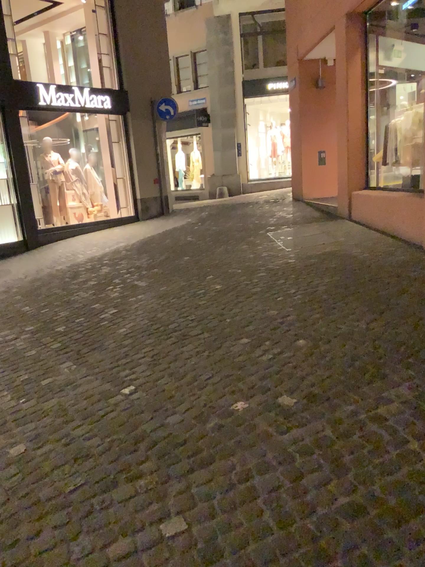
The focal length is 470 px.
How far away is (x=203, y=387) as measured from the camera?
9.53 ft

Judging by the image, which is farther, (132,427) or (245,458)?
(132,427)

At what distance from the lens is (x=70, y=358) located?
12.1ft

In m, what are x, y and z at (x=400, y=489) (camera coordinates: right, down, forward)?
(0.73, 0.82, 1.82)

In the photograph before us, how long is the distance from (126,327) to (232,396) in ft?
5.61

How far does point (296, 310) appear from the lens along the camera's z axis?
3891 mm

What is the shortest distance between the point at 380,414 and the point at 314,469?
513mm

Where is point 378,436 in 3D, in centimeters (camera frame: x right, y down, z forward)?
(76, 73, 215)

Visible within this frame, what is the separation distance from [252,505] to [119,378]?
1.56 m

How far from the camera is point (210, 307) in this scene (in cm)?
432

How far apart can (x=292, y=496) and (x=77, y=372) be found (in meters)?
2.02

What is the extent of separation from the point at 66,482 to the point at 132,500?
390mm

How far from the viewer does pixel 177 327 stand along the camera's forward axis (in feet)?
13.1

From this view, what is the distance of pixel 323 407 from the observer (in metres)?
2.45

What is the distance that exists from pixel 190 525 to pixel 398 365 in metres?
1.54

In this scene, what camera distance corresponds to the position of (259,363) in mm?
3090

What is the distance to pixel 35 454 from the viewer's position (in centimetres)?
248

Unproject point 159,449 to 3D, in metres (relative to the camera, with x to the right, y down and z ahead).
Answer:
(-0.26, 0.86, 2.35)

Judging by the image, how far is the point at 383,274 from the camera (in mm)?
4453
